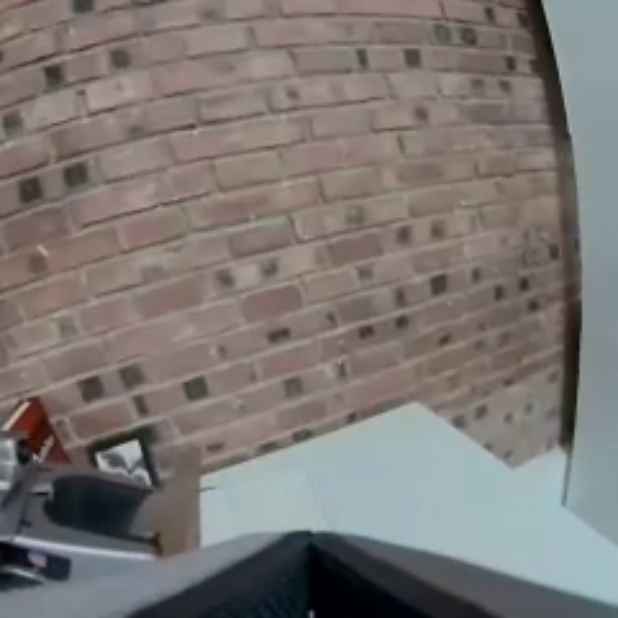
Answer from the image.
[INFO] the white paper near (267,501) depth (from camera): 0.611m
